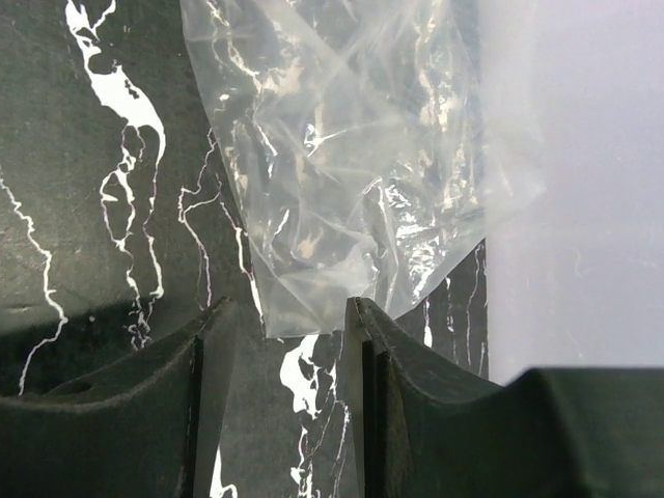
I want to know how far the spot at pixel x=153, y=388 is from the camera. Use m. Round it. 0.08
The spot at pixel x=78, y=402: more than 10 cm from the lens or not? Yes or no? no
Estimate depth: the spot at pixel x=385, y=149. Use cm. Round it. 28
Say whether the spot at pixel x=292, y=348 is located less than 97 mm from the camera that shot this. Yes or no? no
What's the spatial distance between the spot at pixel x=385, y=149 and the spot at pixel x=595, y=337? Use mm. 260
